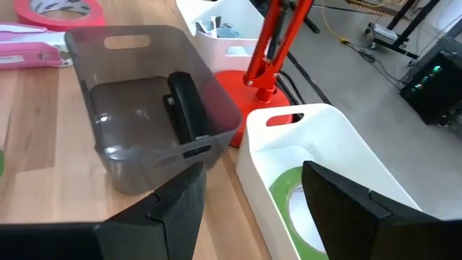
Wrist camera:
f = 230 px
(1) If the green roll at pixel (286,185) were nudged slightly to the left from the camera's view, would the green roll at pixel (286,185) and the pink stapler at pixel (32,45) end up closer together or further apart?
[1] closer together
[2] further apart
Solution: [1]
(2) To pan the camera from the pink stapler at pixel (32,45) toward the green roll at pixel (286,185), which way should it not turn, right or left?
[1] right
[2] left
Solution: [2]
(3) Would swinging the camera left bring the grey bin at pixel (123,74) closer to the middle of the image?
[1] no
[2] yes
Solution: [2]
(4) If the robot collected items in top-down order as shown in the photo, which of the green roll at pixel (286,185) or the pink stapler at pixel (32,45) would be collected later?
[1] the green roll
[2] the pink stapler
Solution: [1]
